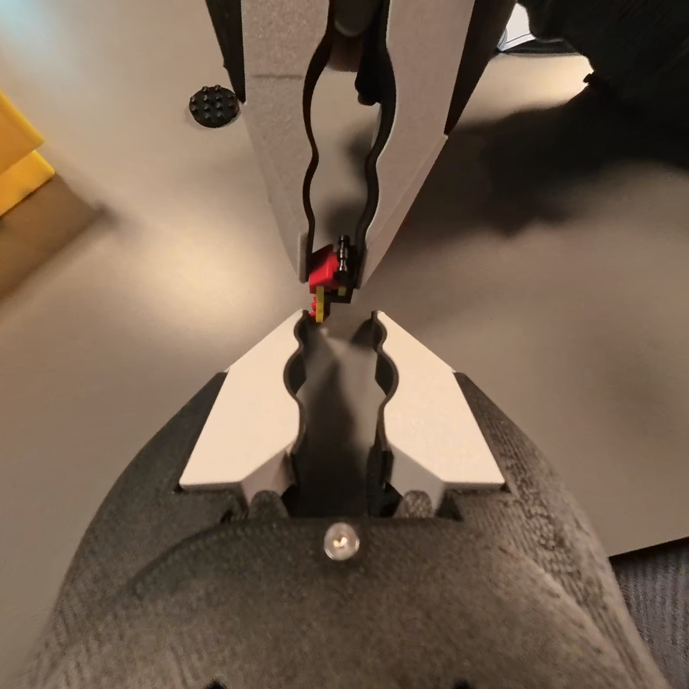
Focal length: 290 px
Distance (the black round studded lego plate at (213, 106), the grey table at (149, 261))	12 centimetres.
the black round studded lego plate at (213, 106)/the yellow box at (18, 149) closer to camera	The yellow box.
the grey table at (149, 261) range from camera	16 centimetres.
